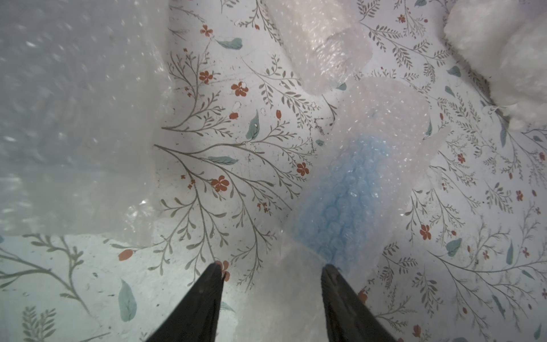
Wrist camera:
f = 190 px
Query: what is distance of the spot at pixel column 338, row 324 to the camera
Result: The spot at pixel column 338, row 324 sits about 3.0 in away.
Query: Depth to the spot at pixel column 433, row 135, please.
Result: Approximately 10.7 in.
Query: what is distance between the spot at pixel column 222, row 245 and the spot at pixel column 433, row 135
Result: Somewhere around 12.3 in.
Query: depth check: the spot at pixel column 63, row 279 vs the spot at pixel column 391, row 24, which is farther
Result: I think the spot at pixel column 391, row 24.
